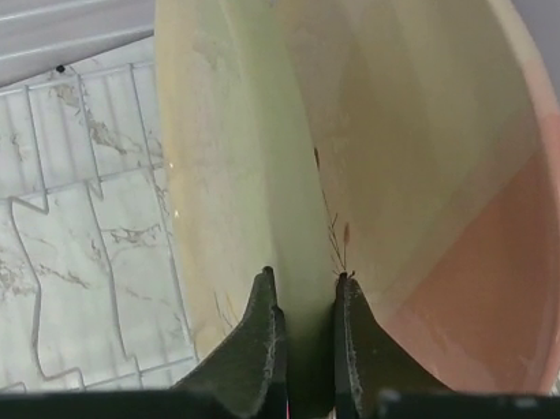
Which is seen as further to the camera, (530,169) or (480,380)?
(480,380)

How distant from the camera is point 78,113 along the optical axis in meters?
0.335

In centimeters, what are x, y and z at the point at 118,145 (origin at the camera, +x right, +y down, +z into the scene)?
(-9.8, -3.9, 33.2)

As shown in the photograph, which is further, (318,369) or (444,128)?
(444,128)

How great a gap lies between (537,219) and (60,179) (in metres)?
0.281

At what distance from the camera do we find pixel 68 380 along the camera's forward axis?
314 millimetres

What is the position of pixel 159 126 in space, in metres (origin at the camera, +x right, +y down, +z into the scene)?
(-0.073, -0.051, 0.334)

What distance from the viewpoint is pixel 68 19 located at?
29.6 centimetres

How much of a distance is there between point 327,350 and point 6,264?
0.887 ft

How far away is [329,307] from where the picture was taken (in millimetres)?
114

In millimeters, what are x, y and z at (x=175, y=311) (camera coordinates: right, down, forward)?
(-61, 60, 319)

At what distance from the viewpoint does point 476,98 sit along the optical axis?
14.1 centimetres

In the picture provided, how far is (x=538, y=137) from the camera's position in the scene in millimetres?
121

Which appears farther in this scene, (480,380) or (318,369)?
(480,380)

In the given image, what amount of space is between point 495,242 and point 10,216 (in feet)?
0.933

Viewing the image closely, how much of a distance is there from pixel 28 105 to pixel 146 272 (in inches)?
4.91

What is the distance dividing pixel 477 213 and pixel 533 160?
2.9 centimetres

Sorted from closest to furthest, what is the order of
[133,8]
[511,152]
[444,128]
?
[511,152]
[444,128]
[133,8]

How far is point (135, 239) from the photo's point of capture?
325 mm

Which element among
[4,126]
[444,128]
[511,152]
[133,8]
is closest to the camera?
[511,152]

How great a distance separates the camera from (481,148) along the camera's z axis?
0.467 ft

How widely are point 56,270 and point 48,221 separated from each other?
3.0 centimetres

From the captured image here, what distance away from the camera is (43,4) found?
276 millimetres
